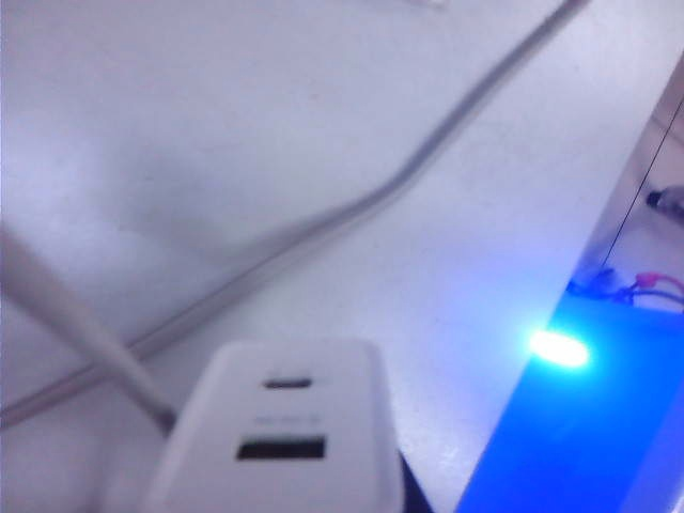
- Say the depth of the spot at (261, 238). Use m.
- 0.145 metres.
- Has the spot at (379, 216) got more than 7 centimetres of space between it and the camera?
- Yes.
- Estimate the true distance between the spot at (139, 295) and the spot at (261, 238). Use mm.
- 37 millimetres.
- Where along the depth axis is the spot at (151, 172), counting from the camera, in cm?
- 13.3 centimetres.
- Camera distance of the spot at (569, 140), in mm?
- 175 millimetres.
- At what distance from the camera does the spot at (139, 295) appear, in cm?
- 13.6 centimetres.
